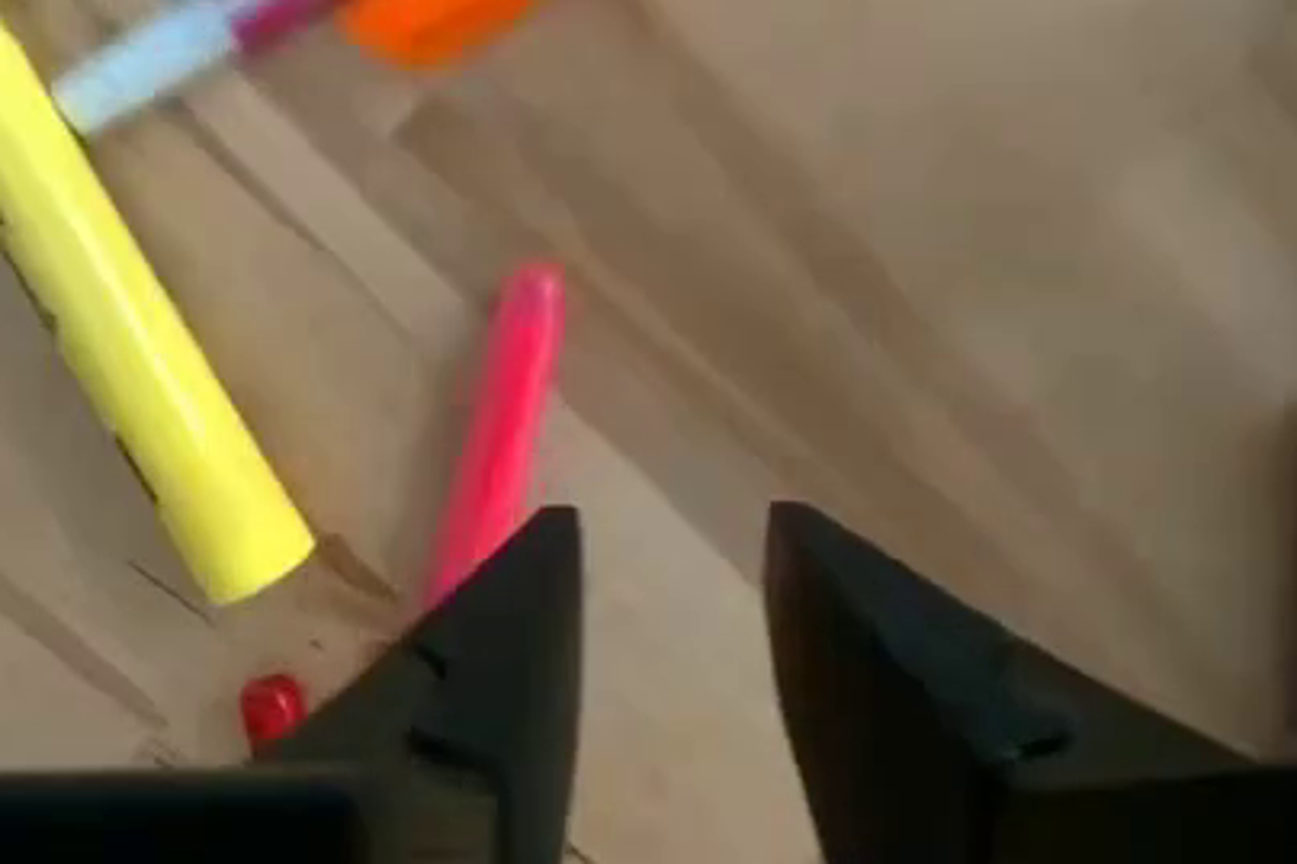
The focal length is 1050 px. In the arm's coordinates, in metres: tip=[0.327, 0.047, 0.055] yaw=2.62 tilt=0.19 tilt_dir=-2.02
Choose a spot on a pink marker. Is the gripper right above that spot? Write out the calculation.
Pink marker: pixel (499, 432)
Spot straight below the gripper: (649, 413)
Offset right in the image ≈ -0.025 m
Offset up in the image ≈ -0.001 m
Image right, in the arm's axes = (cos(yaw), sin(yaw)) = (cos(2.62), sin(2.62)) = (-0.867, 0.498)
Image up, in the arm's axes = (-sin(yaw), cos(yaw)) = (-0.498, -0.867)
Move = offset right × image right + offset up × image up = -0.025 × (-0.867, 0.498) + (-0.001) × (-0.498, -0.867) = (0.022, -0.012) m
New position = tip + move = (0.327, 0.047) + (0.022, -0.012) = (0.349, 0.035) m
Distance to move = √(0.022² + (-0.012)²) = 0.025 m
Lined up (within 0.02 m)? 0.025 ≥ 0.02, so no
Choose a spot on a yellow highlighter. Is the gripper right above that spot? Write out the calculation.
Yellow highlighter: pixel (52, 207)
Spot straight below the gripper: (649, 413)
Offset right in the image ≈ -0.088 m
Offset up in the image ≈ 0.034 m
Image right, in the arm's axes = (cos(yaw), sin(yaw)) = (cos(2.62), sin(2.62)) = (-0.867, 0.498)
Image up, in the arm's axes = (-sin(yaw), cos(yaw)) = (-0.498, -0.867)
Move = offset right × image right + offset up × image up = -0.088 × (-0.867, 0.498) + 0.034 × (-0.498, -0.867) = (0.059, -0.073) m
New position = tip + move = (0.327, 0.047) + (0.059, -0.073) = (0.386, -0.026) m
Distance to move = √(0.059² + (-0.073)²) = 0.094 m
Lined up (within 0.02 m)? 0.094 ≥ 0.02, so no
